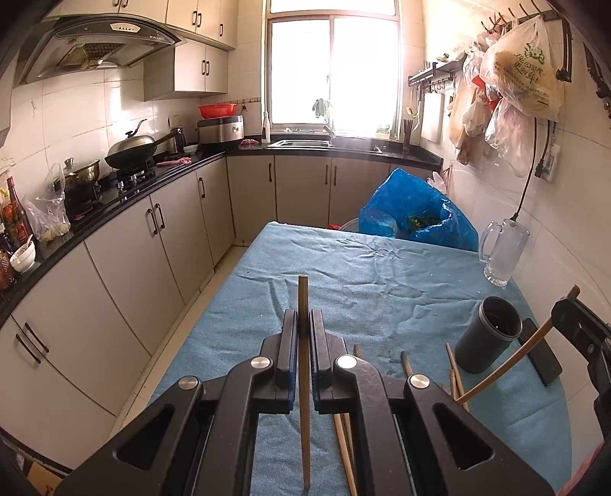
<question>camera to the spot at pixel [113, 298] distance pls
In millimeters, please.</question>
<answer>696 mm</answer>
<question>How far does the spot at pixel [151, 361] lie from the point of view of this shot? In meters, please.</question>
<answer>0.919 m</answer>
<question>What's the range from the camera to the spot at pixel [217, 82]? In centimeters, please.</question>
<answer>145.6 cm</answer>
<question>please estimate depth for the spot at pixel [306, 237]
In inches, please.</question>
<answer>23.0 in</answer>
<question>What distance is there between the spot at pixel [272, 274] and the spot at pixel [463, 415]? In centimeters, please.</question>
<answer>43.0 cm</answer>
